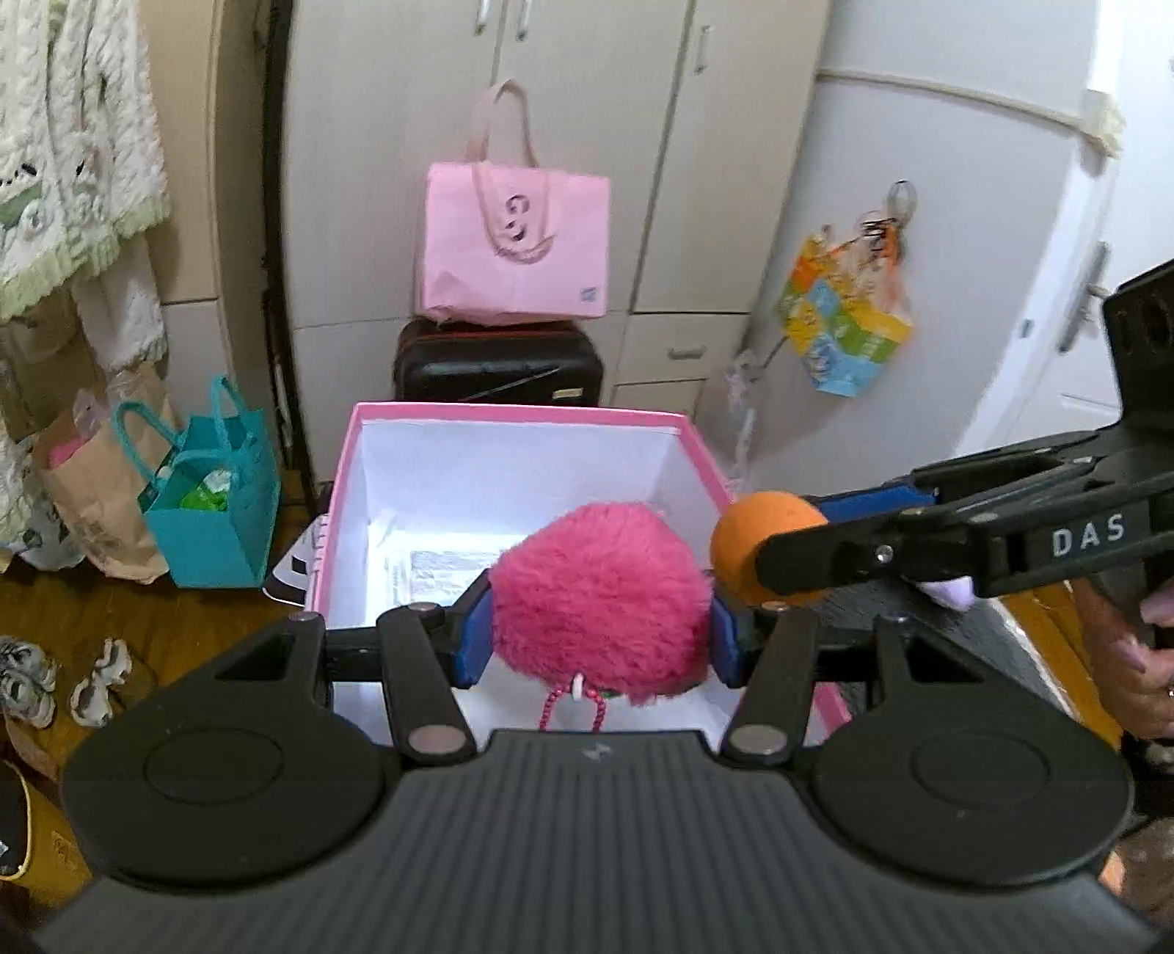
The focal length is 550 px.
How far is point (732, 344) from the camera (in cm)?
134.6
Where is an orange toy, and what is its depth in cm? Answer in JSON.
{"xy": [764, 514], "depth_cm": 16.2}
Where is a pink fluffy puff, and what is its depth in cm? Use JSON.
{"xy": [601, 594], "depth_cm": 12.5}
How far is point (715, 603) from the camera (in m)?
0.124
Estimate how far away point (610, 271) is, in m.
1.090
